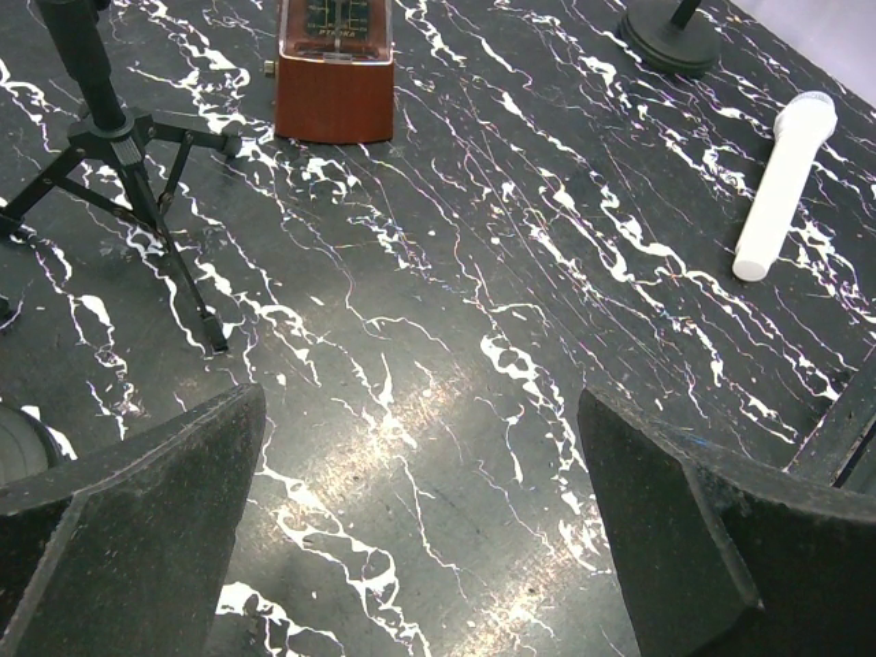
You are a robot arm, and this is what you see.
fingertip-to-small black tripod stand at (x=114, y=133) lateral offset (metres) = 0.158 to the left
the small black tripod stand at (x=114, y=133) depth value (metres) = 0.269
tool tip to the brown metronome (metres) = 0.307
